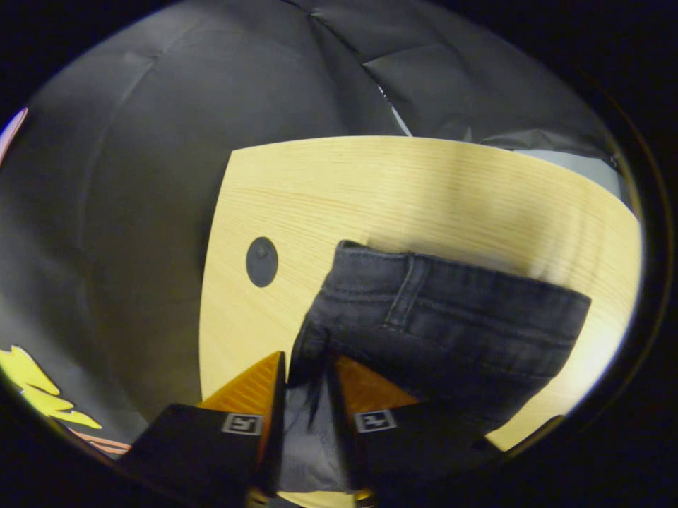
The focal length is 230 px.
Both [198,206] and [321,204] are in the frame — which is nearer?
[321,204]

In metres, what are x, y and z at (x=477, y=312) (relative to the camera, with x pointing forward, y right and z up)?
(0.107, 0.079, -0.035)

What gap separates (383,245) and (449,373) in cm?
10.7

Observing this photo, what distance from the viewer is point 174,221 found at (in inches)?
8.69

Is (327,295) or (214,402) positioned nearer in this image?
(214,402)

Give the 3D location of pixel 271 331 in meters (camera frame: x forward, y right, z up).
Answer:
(0.219, -0.069, -0.094)

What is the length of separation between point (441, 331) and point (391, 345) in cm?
3.2

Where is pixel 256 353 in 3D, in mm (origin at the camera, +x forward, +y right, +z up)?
(231, -94, -133)

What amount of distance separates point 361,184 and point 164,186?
0.22m

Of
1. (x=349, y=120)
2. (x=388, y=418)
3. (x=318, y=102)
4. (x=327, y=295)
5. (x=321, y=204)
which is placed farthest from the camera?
(x=349, y=120)

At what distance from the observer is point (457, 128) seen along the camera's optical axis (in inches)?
23.95

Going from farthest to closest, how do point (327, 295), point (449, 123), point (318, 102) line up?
point (449, 123) > point (318, 102) > point (327, 295)

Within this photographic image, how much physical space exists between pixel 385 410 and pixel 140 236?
0.949 feet

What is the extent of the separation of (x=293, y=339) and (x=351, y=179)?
17.2 cm

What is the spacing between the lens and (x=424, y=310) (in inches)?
4.85

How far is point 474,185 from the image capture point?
0.411ft

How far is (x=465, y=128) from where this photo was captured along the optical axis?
598mm

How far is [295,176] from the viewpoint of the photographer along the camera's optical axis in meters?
0.20

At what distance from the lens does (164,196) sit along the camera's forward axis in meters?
0.20

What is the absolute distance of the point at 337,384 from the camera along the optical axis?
0.09 m

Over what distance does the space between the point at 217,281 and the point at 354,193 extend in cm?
22.6

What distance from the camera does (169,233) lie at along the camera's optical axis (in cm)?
22.0

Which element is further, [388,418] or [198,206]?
[198,206]
